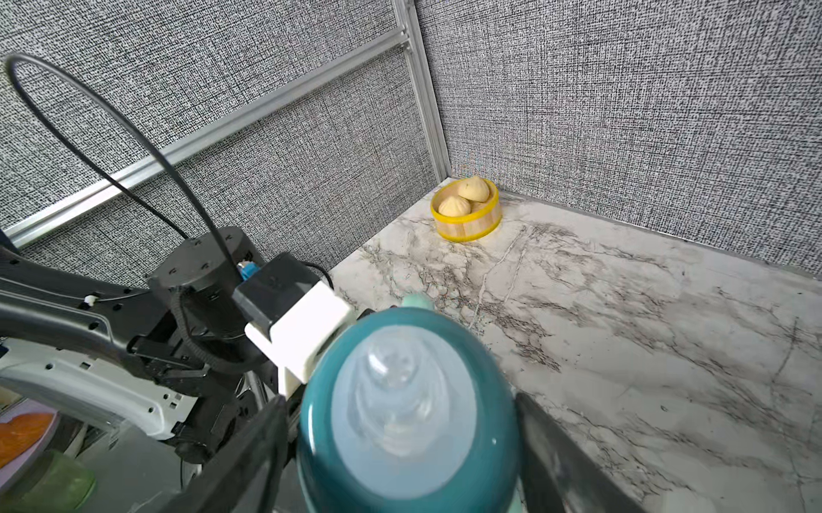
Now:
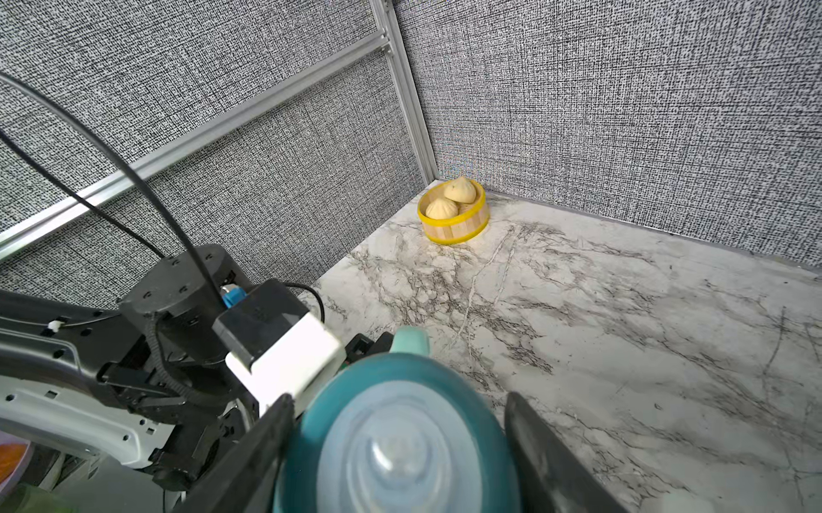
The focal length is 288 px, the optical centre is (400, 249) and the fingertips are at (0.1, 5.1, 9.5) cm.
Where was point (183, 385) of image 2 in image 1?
[206, 353]
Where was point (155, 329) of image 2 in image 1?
[180, 302]
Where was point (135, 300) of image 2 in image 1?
[162, 276]
